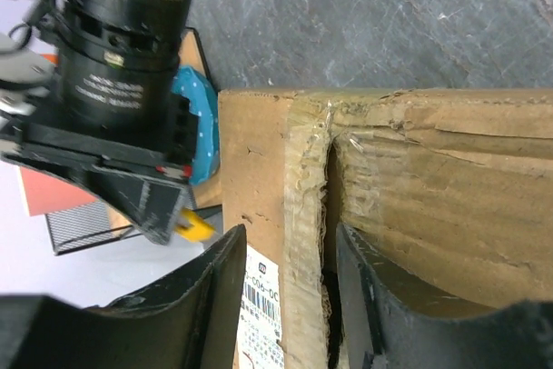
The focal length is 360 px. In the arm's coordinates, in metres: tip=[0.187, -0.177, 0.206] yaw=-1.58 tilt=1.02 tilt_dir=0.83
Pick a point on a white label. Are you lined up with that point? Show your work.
White label: pixel (261, 357)
Spot straight below the gripper: (311, 227)
Offset right in the image ≈ -0.046 m
Offset up in the image ≈ -0.099 m
Image right, in the arm's axes = (cos(yaw), sin(yaw)) = (cos(-1.58), sin(-1.58)) = (-0.009, -1.000)
Image up, in the arm's axes = (-sin(yaw), cos(yaw)) = (1.000, -0.009)
Move = offset right × image right + offset up × image up = -0.046 × (-0.009, -1.000) + (-0.099) × (1.000, -0.009) = (-0.099, 0.047) m
Target = tip + move = (0.187, -0.177) + (-0.099, 0.047) = (0.088, -0.130) m
Distance to move = √((-0.099)² + 0.047²) = 0.110 m
Lined up (within 0.02 m)? 0.110 ≥ 0.02, so no
